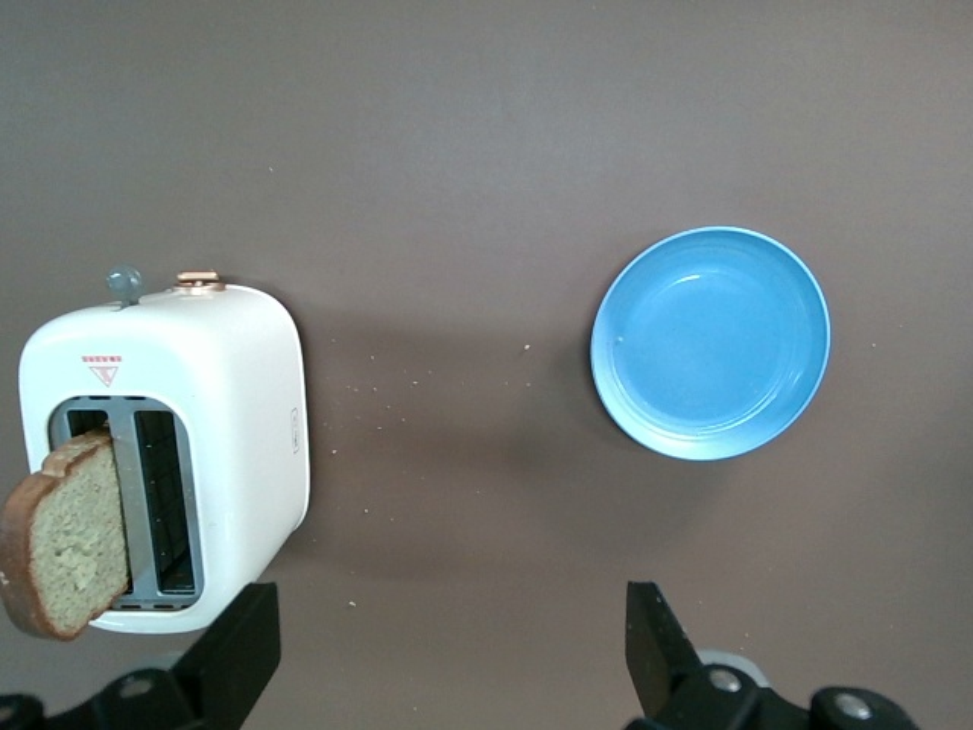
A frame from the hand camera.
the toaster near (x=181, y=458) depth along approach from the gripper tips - 206 mm
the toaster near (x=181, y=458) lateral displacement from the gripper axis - 186 mm left
